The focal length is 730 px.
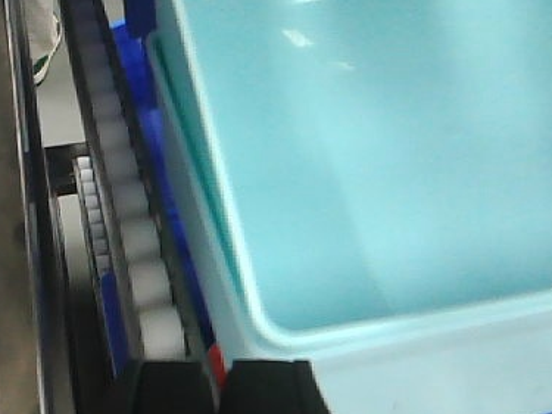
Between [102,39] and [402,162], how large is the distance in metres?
0.300

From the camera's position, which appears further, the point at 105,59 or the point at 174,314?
the point at 105,59

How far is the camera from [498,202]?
405 mm

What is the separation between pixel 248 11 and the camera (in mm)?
439

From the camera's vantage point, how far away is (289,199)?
1.269 ft

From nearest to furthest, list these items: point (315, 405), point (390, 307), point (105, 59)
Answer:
point (315, 405)
point (390, 307)
point (105, 59)

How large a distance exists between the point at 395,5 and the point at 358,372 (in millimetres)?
258

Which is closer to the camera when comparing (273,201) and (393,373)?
(393,373)

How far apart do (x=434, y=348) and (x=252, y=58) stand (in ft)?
0.732

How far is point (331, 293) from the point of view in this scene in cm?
36.8

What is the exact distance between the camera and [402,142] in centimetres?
40.6

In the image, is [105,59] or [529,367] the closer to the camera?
[529,367]

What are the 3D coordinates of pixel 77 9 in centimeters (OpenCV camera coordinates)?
(-17.4, -17.4, 62.7)

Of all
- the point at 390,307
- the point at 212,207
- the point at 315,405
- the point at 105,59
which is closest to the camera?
the point at 315,405

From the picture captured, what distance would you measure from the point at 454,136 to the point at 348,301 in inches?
4.53

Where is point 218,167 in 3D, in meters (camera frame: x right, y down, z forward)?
(-0.020, -0.014, 0.248)

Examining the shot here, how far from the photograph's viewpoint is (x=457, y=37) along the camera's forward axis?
0.438 m

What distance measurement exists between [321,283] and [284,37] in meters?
0.154

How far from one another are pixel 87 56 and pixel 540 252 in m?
0.364

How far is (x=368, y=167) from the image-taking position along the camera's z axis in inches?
15.71

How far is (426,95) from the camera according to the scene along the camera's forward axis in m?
0.419

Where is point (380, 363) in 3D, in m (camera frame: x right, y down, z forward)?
(0.035, 0.054, 0.256)

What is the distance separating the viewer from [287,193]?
38.8 cm
